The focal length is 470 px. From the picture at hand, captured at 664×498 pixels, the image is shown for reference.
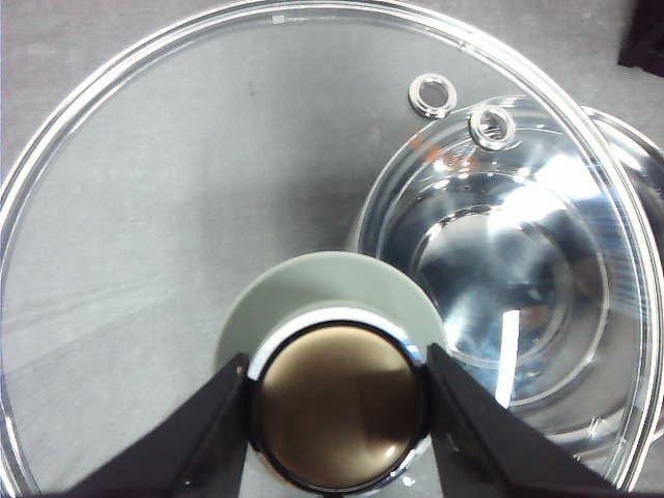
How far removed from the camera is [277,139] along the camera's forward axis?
46.6 centimetres

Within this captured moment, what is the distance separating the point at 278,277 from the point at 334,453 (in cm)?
4.5

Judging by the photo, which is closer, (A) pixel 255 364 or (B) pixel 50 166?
(A) pixel 255 364

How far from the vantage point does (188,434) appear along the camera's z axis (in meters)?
0.08

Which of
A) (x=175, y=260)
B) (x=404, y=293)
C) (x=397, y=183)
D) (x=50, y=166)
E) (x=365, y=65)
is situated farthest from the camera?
(x=365, y=65)

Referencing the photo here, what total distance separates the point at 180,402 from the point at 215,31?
0.35m

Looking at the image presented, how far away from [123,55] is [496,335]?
356mm

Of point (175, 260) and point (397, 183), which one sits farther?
point (175, 260)

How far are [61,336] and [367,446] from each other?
412 mm

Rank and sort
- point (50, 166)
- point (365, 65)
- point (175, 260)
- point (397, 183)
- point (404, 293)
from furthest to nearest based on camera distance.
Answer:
point (365, 65) → point (175, 260) → point (397, 183) → point (50, 166) → point (404, 293)

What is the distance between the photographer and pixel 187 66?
48.0 cm

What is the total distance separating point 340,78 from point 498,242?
0.23m

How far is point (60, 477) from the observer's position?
0.40m

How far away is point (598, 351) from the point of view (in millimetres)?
402

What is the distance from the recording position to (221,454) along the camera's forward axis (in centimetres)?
8.7

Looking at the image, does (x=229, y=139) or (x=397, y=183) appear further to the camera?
(x=229, y=139)

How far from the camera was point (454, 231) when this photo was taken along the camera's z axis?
1.280ft

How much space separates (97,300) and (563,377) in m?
0.41

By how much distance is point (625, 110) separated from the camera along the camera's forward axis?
18.87 inches

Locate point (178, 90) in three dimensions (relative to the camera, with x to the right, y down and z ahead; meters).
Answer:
(-0.167, -0.158, 0.474)

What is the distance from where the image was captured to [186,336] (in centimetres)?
42.7

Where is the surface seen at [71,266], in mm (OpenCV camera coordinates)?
(-253, 16, 437)

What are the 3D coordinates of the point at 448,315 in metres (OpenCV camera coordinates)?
(0.087, 0.057, 0.399)
